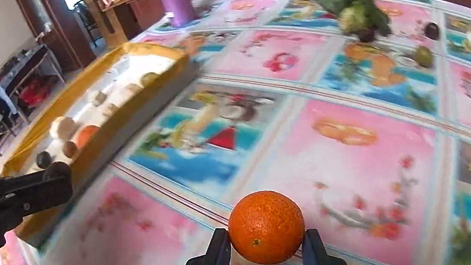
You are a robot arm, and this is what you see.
Is the orange more than 3 inches in width?
a: Yes b: No
Answer: b
please estimate depth for the orange
a: 4 inches b: 8 inches c: 2 inches
Answer: a
